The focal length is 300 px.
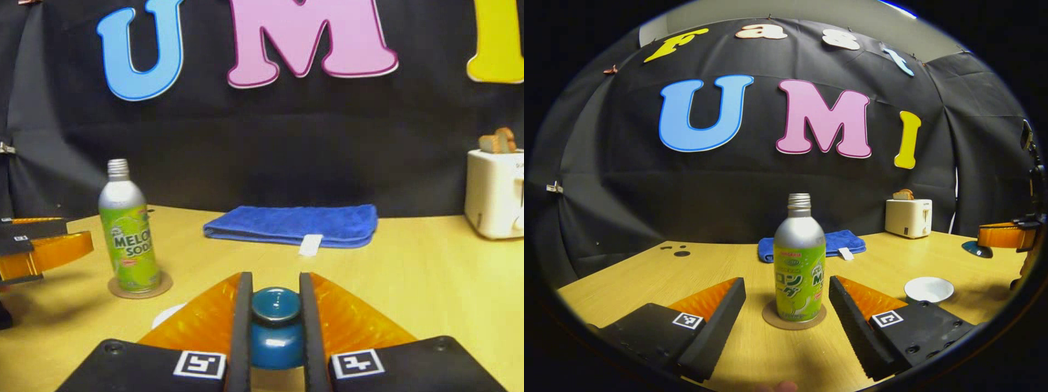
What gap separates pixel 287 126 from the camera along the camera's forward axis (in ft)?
2.14

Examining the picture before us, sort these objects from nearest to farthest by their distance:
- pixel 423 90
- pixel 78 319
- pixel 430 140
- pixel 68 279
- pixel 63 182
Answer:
pixel 78 319, pixel 68 279, pixel 423 90, pixel 430 140, pixel 63 182

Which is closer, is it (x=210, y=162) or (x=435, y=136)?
(x=435, y=136)

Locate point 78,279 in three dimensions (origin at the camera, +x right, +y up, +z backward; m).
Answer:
(-0.311, -0.176, -0.414)

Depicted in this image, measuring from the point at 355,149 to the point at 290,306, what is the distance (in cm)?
56.3

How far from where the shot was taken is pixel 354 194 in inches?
26.38

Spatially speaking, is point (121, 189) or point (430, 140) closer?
point (121, 189)

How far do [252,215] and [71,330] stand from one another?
0.53m

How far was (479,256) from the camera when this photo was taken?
37.5 cm

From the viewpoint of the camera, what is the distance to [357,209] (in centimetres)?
67.0

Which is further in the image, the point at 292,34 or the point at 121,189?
the point at 292,34

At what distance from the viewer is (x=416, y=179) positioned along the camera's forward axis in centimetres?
60.0

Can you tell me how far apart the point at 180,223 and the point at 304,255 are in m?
0.38

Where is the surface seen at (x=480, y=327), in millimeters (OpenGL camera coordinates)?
(225, -175, -218)

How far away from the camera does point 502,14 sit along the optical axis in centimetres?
32.0

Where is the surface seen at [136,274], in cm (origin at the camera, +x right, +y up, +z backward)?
(-17.2, -13.0, -37.1)

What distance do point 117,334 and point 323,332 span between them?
29.8cm

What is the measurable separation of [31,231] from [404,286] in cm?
47.9

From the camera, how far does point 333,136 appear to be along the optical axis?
626mm

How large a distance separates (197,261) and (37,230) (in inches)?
11.74

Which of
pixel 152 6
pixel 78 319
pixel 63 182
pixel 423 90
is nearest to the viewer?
pixel 78 319

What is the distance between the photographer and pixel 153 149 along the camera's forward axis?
82.4 cm

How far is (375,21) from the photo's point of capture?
0.47 m
